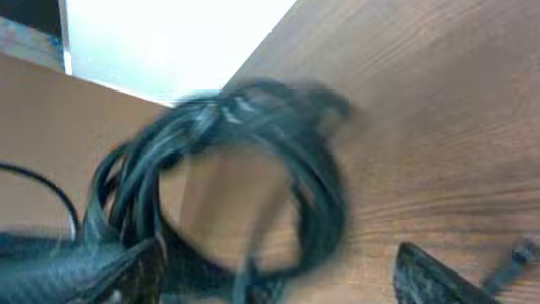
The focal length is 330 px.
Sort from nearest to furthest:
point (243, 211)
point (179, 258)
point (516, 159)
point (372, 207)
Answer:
1. point (179, 258)
2. point (516, 159)
3. point (372, 207)
4. point (243, 211)

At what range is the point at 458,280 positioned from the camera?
0.070 m

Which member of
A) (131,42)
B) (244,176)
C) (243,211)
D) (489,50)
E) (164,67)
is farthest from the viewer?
(164,67)

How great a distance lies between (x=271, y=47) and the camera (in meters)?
0.617

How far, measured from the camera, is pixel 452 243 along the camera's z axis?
8.19 inches

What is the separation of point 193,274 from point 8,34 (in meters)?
0.981

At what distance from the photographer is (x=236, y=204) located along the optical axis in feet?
1.846

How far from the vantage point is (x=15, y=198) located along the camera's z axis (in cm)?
74.7

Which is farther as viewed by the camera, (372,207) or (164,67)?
(164,67)

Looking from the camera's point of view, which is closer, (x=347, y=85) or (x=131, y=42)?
(x=347, y=85)

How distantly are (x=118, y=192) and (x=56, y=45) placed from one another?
3.069 feet

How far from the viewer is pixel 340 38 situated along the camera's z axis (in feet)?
1.306

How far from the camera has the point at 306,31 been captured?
0.493m

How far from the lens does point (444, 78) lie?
244mm

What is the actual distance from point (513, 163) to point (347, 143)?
0.524ft

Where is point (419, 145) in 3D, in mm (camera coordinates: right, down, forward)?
(115, -5, 250)

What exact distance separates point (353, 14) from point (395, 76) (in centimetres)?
13.2

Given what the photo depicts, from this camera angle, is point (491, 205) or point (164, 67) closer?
point (491, 205)

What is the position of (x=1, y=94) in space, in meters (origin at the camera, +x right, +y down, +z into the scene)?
(-0.630, -0.137, 0.786)

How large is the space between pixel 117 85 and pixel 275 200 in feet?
2.258

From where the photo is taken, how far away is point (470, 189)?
8.09 inches

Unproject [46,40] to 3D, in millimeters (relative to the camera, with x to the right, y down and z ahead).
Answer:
(-586, -294, 868)

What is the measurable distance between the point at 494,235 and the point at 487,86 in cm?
9.6
